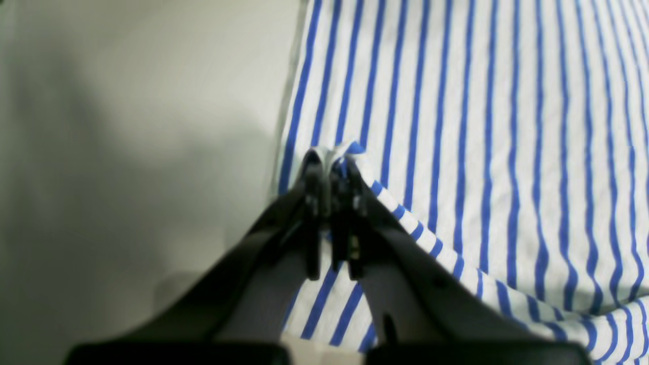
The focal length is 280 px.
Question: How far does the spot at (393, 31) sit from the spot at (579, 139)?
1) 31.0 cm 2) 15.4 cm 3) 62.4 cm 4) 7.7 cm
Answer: 2)

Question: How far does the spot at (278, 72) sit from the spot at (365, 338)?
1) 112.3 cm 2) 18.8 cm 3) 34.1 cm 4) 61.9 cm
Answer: 2)

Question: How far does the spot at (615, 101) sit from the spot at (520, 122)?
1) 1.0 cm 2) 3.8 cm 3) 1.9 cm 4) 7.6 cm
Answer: 4)

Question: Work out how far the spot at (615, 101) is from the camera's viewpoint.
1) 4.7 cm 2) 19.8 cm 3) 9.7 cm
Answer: 2)

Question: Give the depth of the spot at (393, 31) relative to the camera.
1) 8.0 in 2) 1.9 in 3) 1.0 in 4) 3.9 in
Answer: 1)

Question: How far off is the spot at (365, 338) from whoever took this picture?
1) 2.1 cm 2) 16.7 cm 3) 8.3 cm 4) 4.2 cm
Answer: 2)

